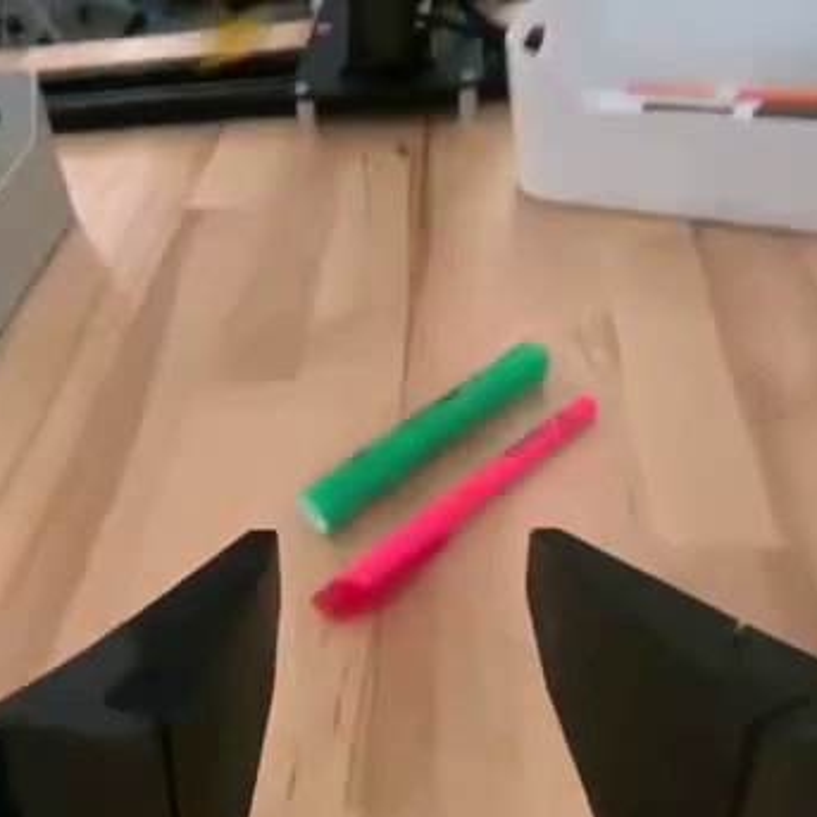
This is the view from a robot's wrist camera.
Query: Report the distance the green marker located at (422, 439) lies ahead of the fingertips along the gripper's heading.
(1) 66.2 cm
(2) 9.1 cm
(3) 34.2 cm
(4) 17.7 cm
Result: 4
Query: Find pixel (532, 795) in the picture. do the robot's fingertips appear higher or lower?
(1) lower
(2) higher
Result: 2
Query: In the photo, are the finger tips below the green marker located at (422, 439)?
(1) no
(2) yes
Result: 2
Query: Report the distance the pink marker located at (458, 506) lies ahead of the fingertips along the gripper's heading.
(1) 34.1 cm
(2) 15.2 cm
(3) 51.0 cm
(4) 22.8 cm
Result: 2
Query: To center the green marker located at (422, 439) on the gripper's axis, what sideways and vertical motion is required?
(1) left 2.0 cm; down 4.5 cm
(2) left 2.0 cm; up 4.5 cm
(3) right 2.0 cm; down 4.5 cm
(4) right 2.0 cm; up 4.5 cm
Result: 3
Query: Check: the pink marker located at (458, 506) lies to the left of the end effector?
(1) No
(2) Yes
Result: 1
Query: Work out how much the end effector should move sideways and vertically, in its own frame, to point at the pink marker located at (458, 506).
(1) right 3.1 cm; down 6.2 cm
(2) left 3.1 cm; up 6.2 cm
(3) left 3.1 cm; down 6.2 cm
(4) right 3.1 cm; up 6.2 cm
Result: 1
